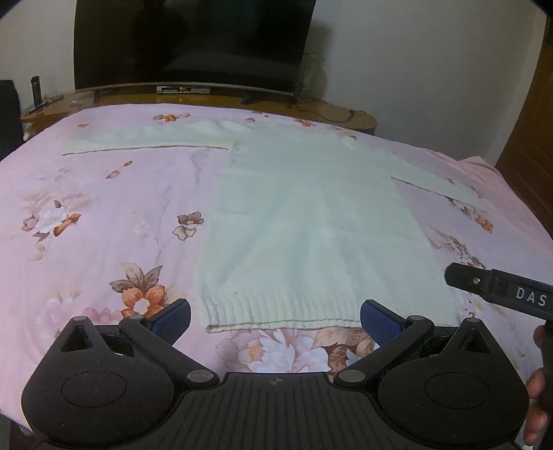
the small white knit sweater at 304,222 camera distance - 0.39 m.
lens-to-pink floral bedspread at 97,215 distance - 0.33 m.
